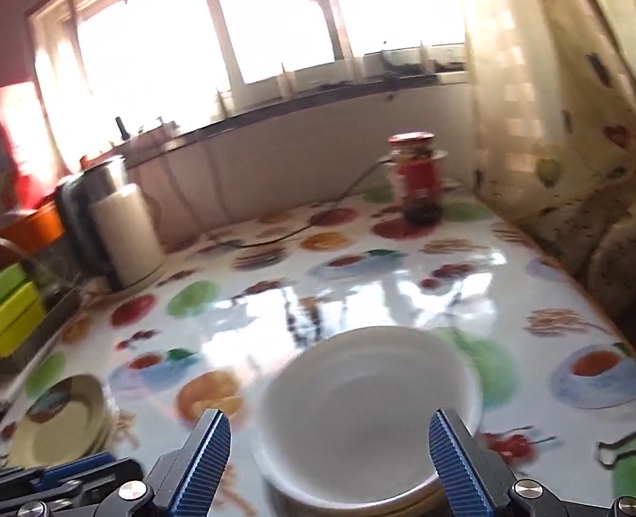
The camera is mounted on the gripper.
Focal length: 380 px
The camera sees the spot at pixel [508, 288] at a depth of 36 cm.
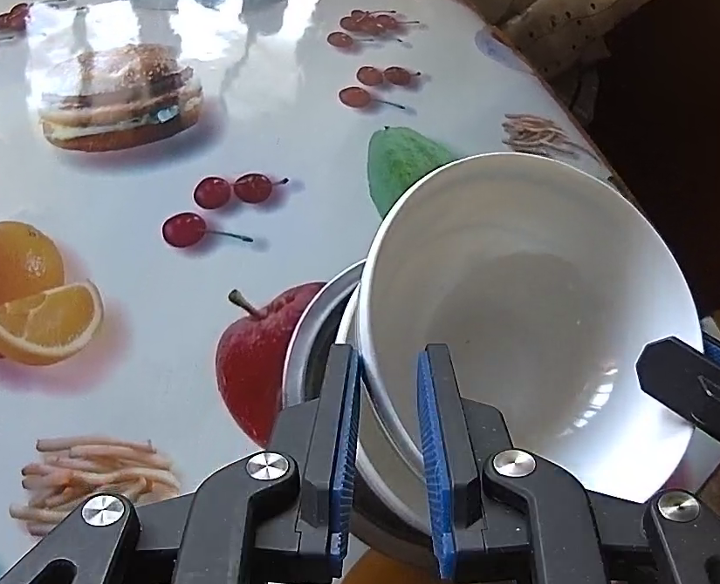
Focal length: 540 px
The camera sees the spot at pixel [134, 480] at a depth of 18 cm.
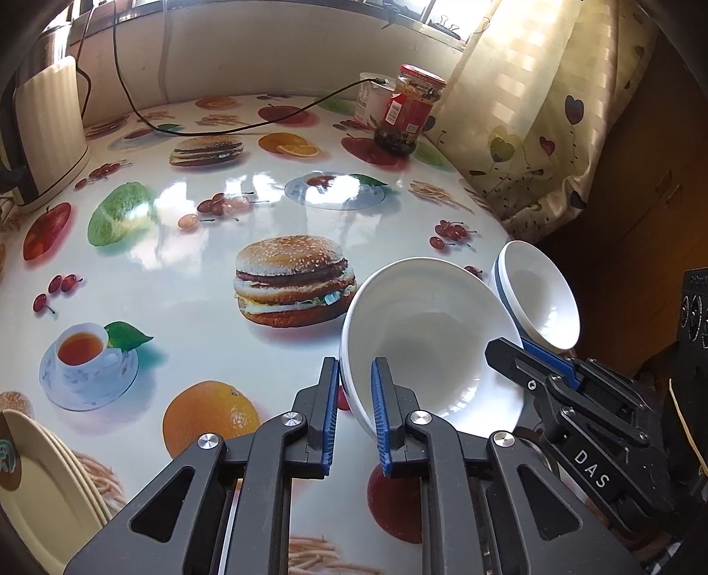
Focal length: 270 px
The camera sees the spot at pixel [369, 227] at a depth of 26 cm.
